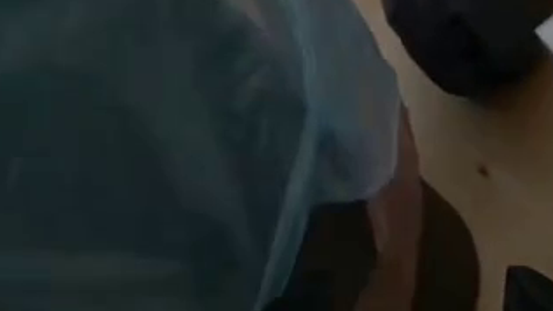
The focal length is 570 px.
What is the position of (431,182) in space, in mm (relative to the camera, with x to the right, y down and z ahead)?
(63, 11, 225)

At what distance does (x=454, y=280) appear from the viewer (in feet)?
0.646

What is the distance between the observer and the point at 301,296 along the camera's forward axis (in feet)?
0.293

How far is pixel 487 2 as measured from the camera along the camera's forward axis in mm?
190

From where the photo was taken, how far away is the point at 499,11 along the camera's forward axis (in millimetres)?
191

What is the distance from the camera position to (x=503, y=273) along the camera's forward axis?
0.183m

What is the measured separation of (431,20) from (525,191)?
0.070 meters

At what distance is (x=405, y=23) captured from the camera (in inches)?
8.46

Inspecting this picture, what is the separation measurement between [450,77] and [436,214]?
0.053 m

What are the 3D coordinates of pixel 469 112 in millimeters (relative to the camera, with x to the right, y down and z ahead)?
(80, -18, 227)

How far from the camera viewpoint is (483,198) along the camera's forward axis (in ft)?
0.666

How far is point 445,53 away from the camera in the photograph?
0.669ft

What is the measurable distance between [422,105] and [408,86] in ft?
0.054

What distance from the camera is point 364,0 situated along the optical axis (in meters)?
0.322

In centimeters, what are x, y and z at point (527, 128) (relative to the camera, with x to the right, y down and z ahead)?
(9.4, -1.1, 20.3)
